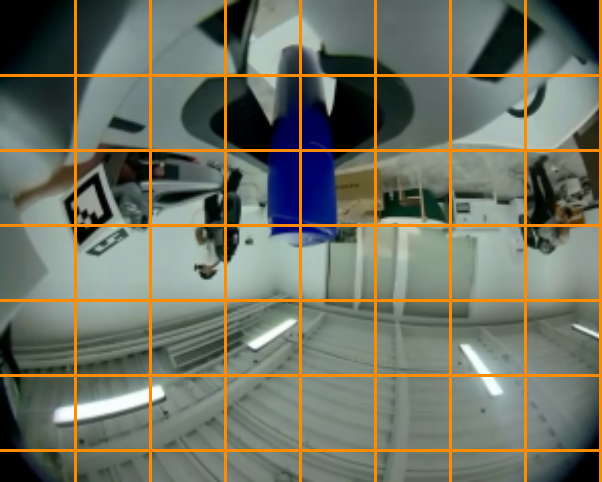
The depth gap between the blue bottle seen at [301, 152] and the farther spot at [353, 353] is 213 cm.
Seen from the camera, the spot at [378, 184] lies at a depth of 198 cm.
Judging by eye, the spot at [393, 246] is 325 cm from the camera.
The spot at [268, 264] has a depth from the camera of 430 cm.
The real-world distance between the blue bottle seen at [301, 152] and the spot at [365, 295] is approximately 399 cm.
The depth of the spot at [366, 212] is 276 cm.
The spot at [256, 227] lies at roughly 393 cm from the camera.
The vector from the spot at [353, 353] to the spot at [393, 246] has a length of 245 cm.
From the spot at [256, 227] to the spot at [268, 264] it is 110 cm.
